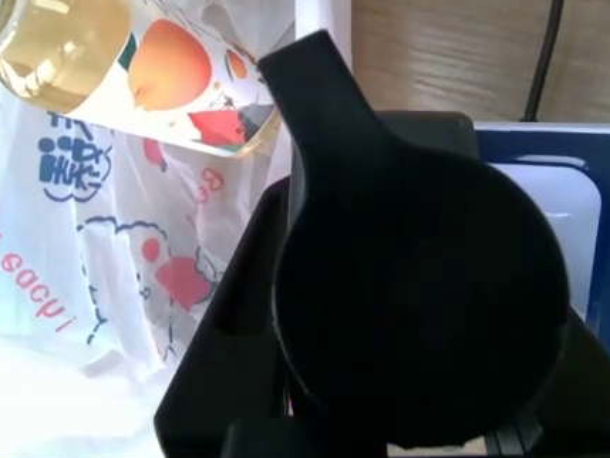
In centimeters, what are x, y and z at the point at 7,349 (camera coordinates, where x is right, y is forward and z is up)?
(-17.3, 27.8, -7.0)

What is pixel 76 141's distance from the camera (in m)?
0.30

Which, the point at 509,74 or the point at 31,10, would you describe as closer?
the point at 31,10

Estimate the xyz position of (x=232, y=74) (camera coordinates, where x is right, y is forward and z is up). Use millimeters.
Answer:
(-37, 241, 81)

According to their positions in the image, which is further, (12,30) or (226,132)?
(226,132)

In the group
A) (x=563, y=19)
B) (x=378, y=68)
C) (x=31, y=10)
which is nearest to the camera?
(x=31, y=10)

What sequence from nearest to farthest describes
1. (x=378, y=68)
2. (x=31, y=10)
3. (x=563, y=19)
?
(x=31, y=10), (x=563, y=19), (x=378, y=68)

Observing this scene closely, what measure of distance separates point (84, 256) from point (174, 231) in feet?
0.19

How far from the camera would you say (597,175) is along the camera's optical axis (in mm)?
148

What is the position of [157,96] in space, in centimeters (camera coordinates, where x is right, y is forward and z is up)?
(-6.8, 21.5, 6.2)

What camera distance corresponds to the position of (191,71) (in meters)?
0.22

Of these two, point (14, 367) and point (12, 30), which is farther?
point (14, 367)

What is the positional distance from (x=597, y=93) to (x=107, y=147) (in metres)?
0.29

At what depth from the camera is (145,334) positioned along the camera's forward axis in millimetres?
325

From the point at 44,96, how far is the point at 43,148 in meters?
0.10

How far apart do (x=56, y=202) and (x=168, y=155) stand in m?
0.07

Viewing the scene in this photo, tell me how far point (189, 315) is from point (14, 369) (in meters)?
0.10

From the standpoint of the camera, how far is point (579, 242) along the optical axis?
151 millimetres

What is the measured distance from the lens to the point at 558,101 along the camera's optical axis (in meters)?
0.21

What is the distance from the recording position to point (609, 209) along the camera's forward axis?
14.6cm

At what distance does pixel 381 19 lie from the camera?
259 millimetres

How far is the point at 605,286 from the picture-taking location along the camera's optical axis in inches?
5.76
